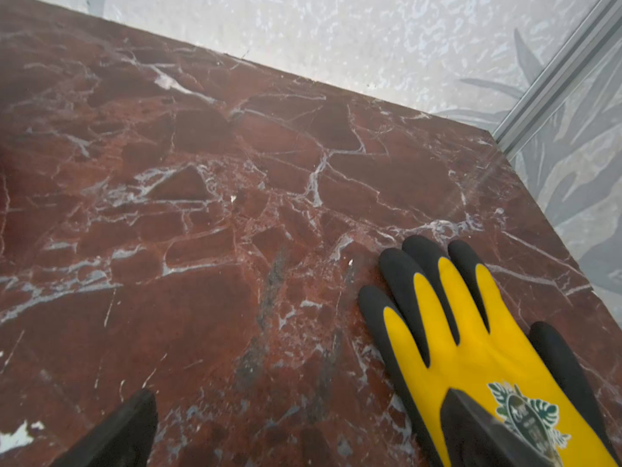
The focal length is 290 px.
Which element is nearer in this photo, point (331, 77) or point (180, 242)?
point (180, 242)

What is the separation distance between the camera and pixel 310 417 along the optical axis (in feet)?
0.494

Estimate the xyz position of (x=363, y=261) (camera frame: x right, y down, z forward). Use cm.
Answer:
(3.9, 2.0, 22.6)

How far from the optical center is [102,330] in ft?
0.478

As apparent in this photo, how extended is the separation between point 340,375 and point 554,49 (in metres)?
0.490

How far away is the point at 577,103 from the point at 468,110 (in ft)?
0.406

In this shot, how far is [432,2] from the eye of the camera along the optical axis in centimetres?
36.7

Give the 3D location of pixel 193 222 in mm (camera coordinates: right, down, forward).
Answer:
(-84, -7, 202)

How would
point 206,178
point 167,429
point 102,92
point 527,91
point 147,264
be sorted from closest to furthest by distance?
point 167,429, point 147,264, point 206,178, point 102,92, point 527,91

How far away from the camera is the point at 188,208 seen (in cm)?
20.8

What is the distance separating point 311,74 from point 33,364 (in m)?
0.418

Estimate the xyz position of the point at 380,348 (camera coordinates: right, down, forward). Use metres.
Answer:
(0.042, 0.066, 0.179)

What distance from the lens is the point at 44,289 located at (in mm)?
149

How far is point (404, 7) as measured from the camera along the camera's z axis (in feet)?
1.211

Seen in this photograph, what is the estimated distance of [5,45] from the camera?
261 mm

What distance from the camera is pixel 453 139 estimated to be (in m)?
0.402

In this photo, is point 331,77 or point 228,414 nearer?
point 228,414

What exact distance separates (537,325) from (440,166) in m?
0.191

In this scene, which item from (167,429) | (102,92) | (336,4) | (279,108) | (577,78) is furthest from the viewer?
(577,78)

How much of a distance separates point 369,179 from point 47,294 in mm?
258

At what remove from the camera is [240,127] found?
285mm

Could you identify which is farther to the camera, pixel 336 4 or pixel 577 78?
pixel 577 78

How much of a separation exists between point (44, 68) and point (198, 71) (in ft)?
0.462
